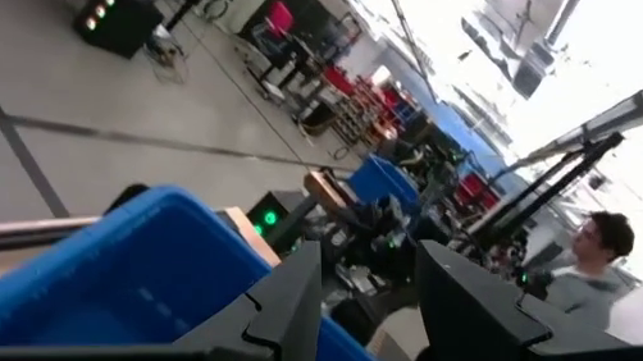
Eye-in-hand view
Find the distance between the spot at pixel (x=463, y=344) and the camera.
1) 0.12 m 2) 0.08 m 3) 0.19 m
2)

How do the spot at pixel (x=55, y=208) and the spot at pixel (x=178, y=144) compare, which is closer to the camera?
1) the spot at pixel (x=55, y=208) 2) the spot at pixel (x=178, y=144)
1)

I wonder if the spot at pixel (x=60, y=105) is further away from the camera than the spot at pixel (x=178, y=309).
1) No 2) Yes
2)

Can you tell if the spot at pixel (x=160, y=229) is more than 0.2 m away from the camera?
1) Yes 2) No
1)

